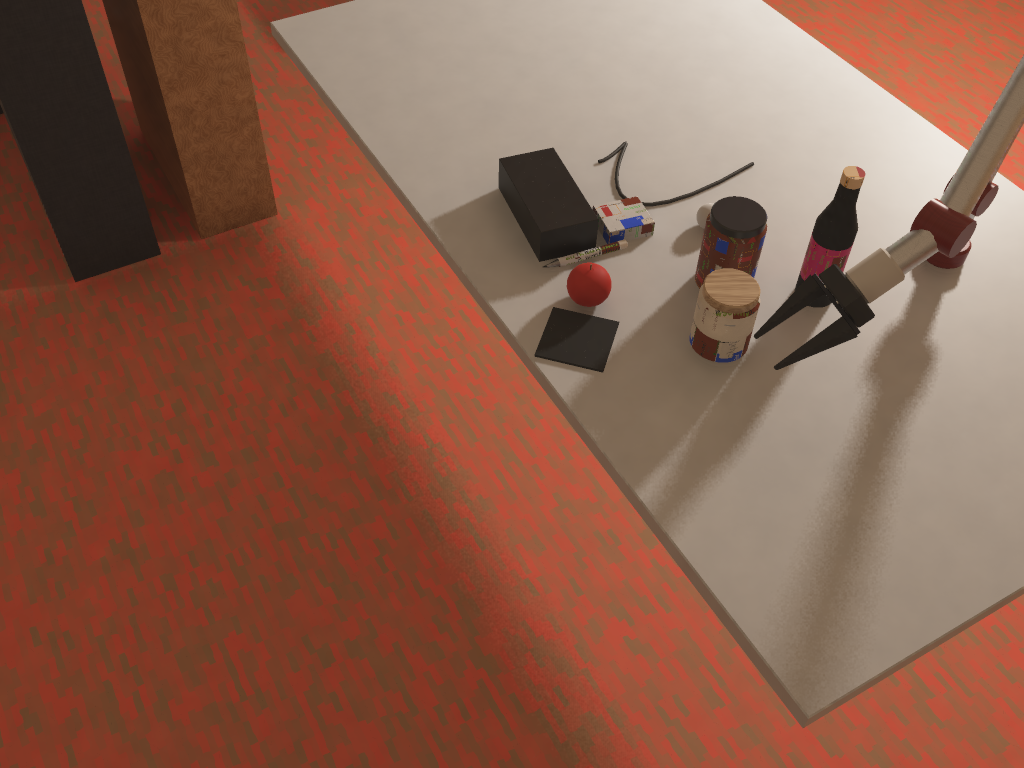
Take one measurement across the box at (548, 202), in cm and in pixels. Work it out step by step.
Physical size ≈ 11.1 cm
Endpoints: (516, 220), (577, 186)
Apparent size = √((577 - 516)² + (220 - 186)²) = 70 px
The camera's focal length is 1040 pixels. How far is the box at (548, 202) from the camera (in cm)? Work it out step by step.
Depth = focal length · physical size / apparent size = 1040 · 11.1 / 70 = 164.9 cm
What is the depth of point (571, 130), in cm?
186.8
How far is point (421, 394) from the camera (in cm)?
258.0
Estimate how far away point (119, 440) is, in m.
2.469
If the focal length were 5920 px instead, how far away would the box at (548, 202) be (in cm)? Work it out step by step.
Depth = focal length · physical size / apparent size = 5920 · 11.1 / 70 = 938.7 cm
